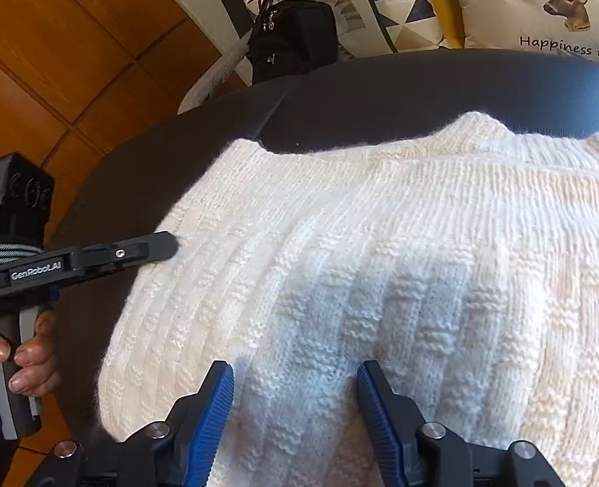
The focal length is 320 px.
Query: What's the distance to the point at (265, 65) from the camera position? In m, please.
Result: Around 0.705 m.
Query: What's the distance to the point at (74, 135) from the camera position? In m, please.
Result: Around 0.910 m.
Query: What's the distance to the point at (441, 336) from the camera position? In m, please.
Result: Around 0.113 m.
Query: What's the distance to the point at (433, 377) from the camera position? In m, please.
Result: Around 0.108 m.
Query: What's the distance to the point at (306, 112) from the camera position? In m, please.
Result: Around 0.284 m.
Query: What's the distance to the point at (499, 114) from the camera position? In m, please.
Result: Around 0.170 m.
